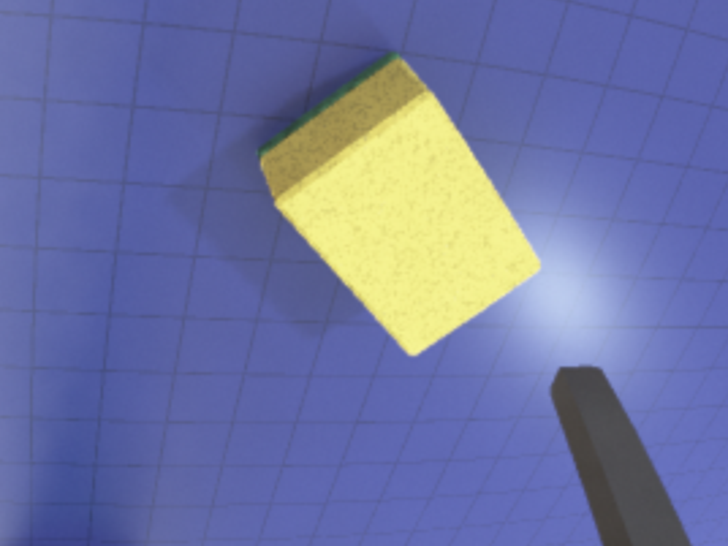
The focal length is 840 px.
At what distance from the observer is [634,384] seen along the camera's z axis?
1.533 feet

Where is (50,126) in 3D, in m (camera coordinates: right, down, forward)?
(-0.111, -0.052, 0.282)

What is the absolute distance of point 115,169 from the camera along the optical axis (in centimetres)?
30.0

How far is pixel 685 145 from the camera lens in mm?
372

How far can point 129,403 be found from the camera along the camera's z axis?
0.370 m

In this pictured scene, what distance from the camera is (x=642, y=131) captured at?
360 millimetres

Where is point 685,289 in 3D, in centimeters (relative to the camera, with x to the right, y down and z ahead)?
(17.3, 1.0, 43.2)

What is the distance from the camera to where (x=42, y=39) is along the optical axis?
262 millimetres

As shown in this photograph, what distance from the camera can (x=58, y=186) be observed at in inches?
11.67

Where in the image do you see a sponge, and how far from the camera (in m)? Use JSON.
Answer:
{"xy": [397, 205], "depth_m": 0.296}

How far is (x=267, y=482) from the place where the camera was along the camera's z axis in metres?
0.428
